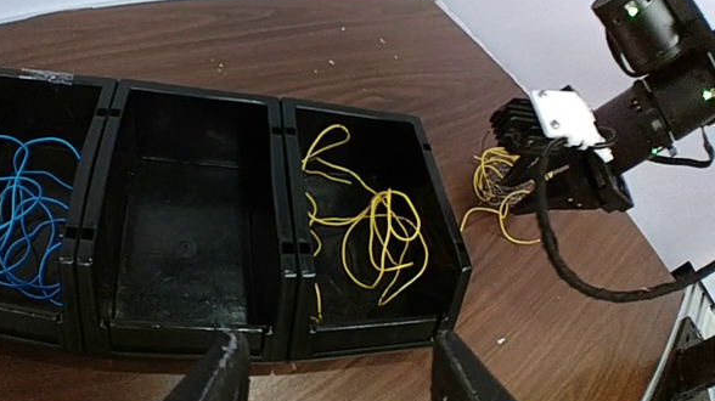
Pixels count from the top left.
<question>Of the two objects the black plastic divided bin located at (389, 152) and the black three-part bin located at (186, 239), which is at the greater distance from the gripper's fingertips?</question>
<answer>the black plastic divided bin</answer>
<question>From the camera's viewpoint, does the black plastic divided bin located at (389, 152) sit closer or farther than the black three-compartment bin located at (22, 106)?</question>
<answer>farther</answer>
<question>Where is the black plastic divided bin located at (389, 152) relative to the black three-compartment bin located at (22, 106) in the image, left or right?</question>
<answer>right</answer>
